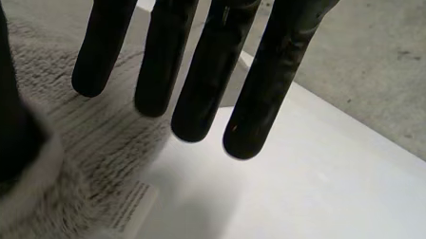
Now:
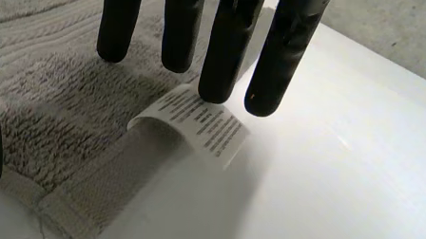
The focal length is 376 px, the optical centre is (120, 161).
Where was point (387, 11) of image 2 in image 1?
[343, 74]
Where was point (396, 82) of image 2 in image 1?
[353, 133]
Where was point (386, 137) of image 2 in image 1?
[348, 178]
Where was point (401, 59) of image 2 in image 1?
[355, 113]
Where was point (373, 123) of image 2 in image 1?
[337, 165]
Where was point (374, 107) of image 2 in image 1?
[337, 152]
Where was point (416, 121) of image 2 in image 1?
[370, 166]
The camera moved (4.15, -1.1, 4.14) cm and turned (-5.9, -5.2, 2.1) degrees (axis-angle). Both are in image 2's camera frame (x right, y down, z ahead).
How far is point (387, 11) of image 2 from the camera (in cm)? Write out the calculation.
Same point in image 1: (343, 74)
Lens distortion: too large to triangulate
Depth by eye: about 47.4 cm
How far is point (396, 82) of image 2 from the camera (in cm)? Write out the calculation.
Same point in image 1: (353, 133)
Lens distortion: too large to triangulate
Depth by eye: about 43.5 cm
